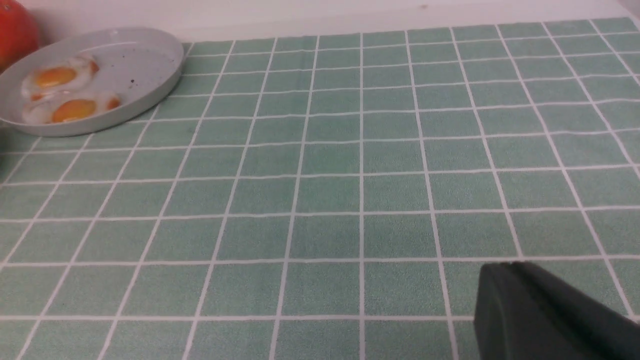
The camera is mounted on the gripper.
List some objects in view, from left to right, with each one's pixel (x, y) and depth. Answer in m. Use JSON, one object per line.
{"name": "red round object", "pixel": [19, 37], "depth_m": 0.481}
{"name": "fried egg", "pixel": [73, 74], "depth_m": 0.474}
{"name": "fried egg", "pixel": [81, 105], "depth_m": 0.425}
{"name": "gray round plate", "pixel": [143, 65], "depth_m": 0.491}

